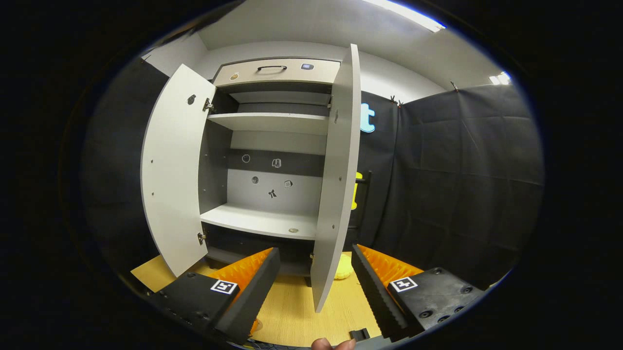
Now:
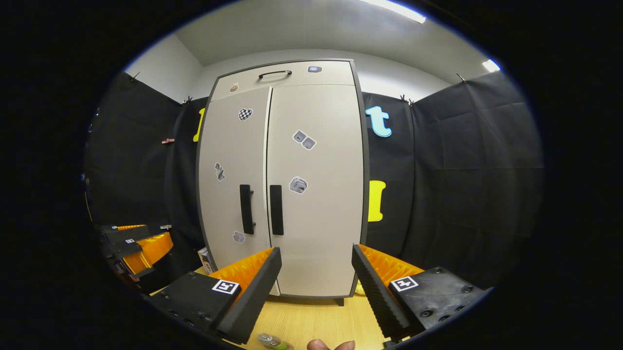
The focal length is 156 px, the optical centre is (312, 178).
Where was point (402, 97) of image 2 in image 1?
[392, 98]
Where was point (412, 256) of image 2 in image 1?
[384, 248]
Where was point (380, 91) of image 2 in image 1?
[372, 90]
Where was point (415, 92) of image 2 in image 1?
[406, 94]
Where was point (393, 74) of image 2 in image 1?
[388, 75]
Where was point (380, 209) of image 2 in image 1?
[355, 198]
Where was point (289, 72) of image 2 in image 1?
[284, 67]
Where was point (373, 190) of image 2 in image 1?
[350, 181]
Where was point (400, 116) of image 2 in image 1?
[387, 115]
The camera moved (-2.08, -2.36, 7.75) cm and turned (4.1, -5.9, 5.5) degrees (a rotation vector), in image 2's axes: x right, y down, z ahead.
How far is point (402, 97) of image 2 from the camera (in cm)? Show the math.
In image 1: (392, 98)
Lens distortion: too large to triangulate
Depth by eye: about 108.3 cm
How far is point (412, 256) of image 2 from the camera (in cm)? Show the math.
In image 1: (384, 248)
Lens distortion: too large to triangulate
Depth by eye: about 90.7 cm
